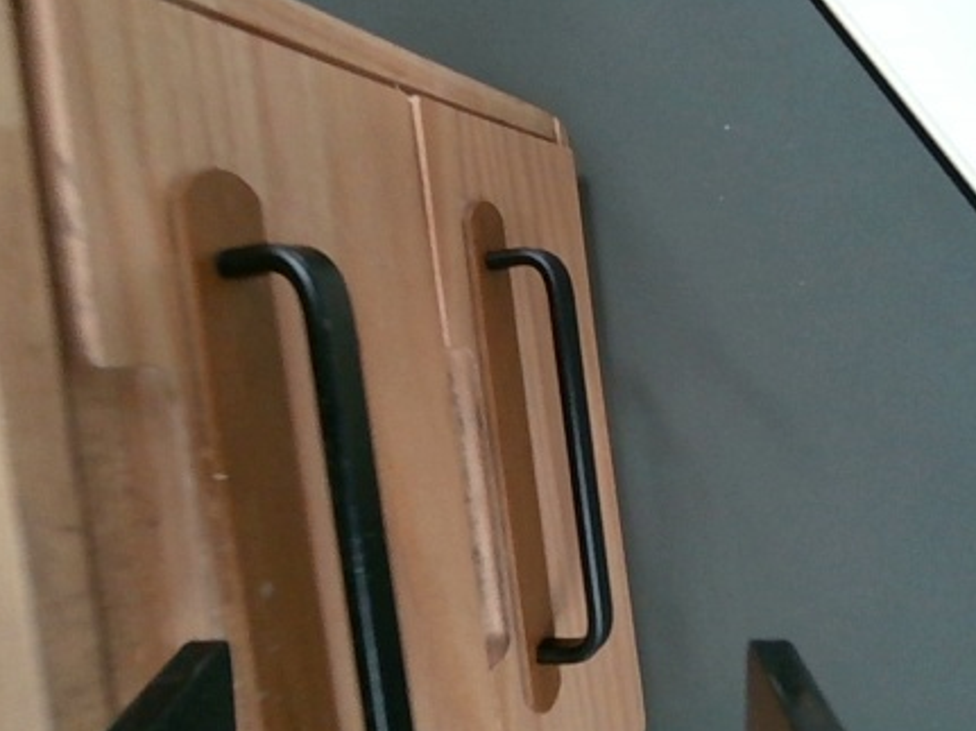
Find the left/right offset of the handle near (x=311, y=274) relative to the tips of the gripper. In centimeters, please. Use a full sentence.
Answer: The lateral offset of the handle near (x=311, y=274) from the gripper fingertips is 4.5 centimeters left.
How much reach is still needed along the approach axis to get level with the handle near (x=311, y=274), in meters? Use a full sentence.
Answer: The along-axis distance from the fingertips to the handle near (x=311, y=274) works out to 0.066 meters.
